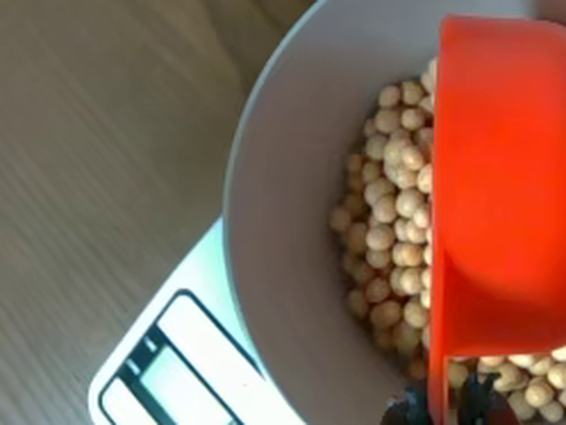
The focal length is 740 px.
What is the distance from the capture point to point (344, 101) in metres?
0.180

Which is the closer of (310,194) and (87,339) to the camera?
(310,194)

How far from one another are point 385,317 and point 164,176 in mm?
119

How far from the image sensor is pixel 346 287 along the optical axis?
187 mm

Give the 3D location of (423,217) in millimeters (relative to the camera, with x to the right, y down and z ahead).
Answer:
(34, 1, 175)

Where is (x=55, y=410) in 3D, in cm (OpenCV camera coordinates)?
(-7.9, 7.1, 28.7)

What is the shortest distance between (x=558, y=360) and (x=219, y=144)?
142 millimetres

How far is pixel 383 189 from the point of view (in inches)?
7.19

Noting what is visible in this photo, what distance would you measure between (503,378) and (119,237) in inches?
6.20

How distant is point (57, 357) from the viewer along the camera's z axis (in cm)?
28.8

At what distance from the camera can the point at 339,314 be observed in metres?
0.181

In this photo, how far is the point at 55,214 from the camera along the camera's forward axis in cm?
29.2

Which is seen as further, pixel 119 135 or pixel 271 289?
pixel 119 135

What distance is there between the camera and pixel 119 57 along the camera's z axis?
283 millimetres

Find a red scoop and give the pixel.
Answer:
(514, 178)

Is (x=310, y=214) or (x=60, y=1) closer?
(x=310, y=214)

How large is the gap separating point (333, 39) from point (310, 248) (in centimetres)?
5.0

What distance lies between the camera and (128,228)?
0.278 meters
